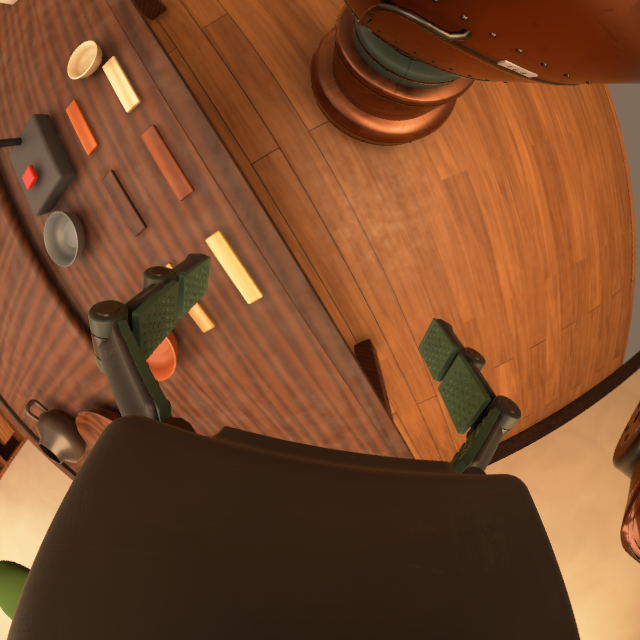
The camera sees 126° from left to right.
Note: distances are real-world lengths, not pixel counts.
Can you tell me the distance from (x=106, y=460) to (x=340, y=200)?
1166mm

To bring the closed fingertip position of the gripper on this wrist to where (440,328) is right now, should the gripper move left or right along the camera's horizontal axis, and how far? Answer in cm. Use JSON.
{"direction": "right", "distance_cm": 7.0}

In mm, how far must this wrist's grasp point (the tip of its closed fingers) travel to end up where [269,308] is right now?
330

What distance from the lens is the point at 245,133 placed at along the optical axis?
948mm

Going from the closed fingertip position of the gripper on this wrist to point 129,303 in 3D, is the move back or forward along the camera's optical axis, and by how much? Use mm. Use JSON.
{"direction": "back", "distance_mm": 73}

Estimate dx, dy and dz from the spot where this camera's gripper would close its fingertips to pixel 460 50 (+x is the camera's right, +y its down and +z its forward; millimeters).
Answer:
(152, -285, 22)

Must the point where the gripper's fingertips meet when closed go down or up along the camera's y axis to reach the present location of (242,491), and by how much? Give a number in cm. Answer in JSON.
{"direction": "down", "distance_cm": 3.4}

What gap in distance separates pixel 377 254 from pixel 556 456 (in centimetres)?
196.4

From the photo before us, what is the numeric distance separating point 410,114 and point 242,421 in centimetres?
93.4

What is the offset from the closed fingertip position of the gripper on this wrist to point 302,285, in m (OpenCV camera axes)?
(-0.029, -0.047, 0.298)

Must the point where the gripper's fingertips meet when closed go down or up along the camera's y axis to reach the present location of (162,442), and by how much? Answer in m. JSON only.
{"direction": "down", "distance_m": 0.028}

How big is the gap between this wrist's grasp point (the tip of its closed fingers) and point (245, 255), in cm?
31.3

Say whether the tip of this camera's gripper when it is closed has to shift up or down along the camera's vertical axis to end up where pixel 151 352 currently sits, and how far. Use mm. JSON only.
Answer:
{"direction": "down", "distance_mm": 23}

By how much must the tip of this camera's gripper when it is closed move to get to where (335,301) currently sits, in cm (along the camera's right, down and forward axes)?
(6.8, -7.4, 112.5)

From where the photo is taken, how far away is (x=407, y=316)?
132.6 cm

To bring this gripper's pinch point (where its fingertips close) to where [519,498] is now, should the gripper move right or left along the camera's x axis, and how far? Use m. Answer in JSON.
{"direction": "right", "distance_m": 0.042}

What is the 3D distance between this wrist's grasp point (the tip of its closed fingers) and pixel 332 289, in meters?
1.105

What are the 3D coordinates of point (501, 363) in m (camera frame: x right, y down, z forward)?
(1.066, 0.255, 1.464)

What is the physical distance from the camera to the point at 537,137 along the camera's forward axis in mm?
873

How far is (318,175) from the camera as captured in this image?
103.5 cm
